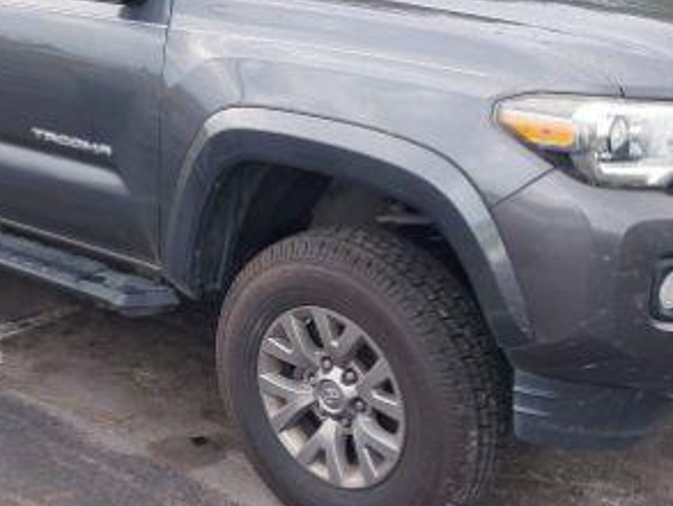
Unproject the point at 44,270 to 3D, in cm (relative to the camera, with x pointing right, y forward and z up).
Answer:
(-94, 391, -6)

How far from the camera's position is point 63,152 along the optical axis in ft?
12.4

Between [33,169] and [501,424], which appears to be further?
[33,169]

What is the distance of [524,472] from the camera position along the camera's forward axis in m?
3.78

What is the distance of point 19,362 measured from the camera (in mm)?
4430

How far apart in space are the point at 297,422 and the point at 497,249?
869 millimetres

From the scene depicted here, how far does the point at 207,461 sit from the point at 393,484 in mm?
802

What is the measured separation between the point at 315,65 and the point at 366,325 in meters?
0.68

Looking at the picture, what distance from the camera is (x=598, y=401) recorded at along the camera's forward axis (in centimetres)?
298

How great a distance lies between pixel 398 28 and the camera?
3.12m

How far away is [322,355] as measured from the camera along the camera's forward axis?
10.7 feet

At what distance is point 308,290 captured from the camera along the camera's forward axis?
10.5 feet

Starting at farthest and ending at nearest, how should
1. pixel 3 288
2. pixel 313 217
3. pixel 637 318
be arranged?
pixel 3 288 → pixel 313 217 → pixel 637 318

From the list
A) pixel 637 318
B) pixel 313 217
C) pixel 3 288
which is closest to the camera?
pixel 637 318

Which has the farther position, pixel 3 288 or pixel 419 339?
pixel 3 288

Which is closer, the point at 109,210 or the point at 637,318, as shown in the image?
the point at 637,318

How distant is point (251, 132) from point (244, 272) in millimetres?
424

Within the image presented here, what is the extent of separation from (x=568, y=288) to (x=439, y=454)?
1.82 feet

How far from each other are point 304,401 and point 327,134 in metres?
0.74

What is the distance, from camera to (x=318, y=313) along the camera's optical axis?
10.6 feet

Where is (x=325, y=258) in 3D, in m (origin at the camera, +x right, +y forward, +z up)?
(-0.03, 3.16, -0.01)

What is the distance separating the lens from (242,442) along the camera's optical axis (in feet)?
11.6

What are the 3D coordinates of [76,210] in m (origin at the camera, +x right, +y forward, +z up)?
(-0.82, 3.79, 0.13)
